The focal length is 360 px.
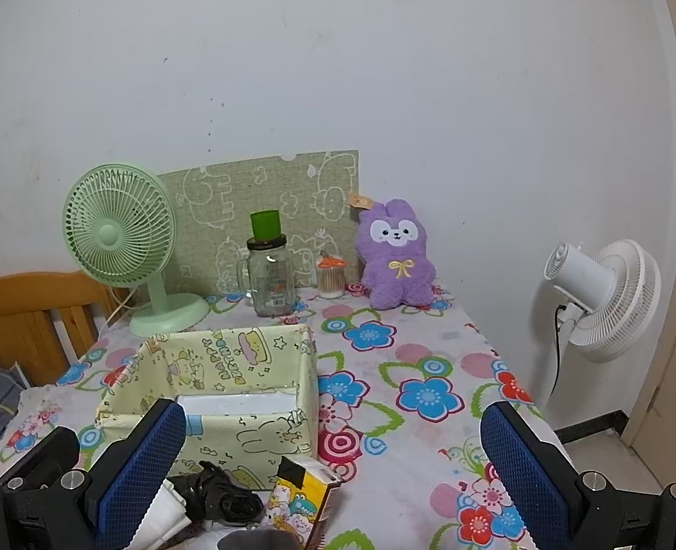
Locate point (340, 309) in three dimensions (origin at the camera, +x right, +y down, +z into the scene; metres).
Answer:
(0.004, 0.063, 0.652)

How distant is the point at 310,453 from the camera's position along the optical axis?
266 mm

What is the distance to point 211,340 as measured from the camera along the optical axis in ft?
1.268

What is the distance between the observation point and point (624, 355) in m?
0.915

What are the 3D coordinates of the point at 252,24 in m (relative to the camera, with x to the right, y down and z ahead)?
(-0.172, -0.520, 0.588)

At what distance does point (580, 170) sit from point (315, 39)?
691mm

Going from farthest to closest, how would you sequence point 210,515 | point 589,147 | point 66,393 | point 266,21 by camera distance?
point 589,147 > point 266,21 > point 66,393 > point 210,515

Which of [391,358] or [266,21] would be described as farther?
[266,21]

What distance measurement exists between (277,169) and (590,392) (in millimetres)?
1205

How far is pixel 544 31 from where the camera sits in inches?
23.76

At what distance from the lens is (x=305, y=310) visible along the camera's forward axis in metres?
0.657

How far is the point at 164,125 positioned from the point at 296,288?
0.463 metres

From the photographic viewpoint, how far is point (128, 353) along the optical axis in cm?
53.8

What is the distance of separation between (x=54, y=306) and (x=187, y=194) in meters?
0.489

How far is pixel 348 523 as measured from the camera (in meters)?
0.246

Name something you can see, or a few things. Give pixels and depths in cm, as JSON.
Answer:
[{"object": "pale yellow cartoon-print fabric box", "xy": [243, 438], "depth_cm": 25.3}, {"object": "white floor fan", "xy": [602, 298], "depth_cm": 60.7}, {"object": "green desk fan", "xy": [127, 246], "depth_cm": 49.8}, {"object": "purple plush rabbit", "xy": [397, 254], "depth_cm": 63.6}, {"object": "cotton-swab jar", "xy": [331, 278], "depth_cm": 68.6}, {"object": "small printed carton", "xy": [304, 502], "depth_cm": 21.9}]

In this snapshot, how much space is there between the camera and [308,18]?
0.593 metres

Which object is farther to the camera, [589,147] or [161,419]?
[589,147]
